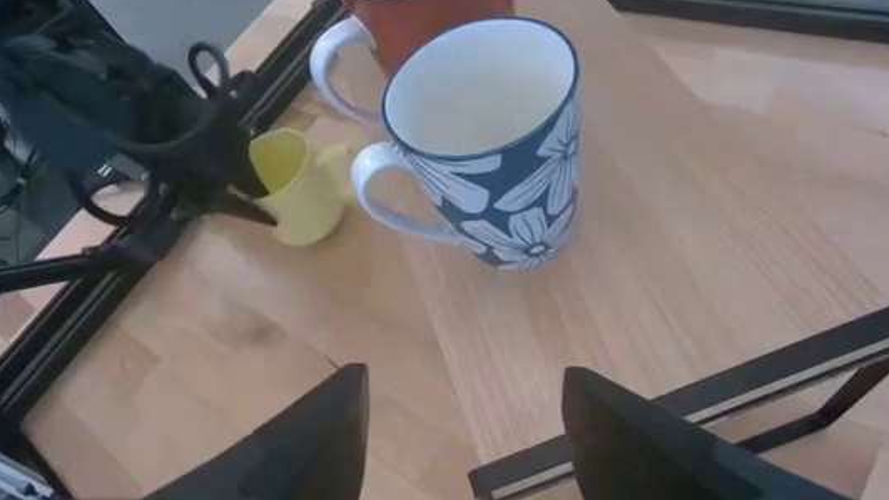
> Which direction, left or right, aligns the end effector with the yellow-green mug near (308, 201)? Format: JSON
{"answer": "left"}
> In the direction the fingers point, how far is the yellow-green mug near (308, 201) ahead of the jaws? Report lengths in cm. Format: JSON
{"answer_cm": 41.3}
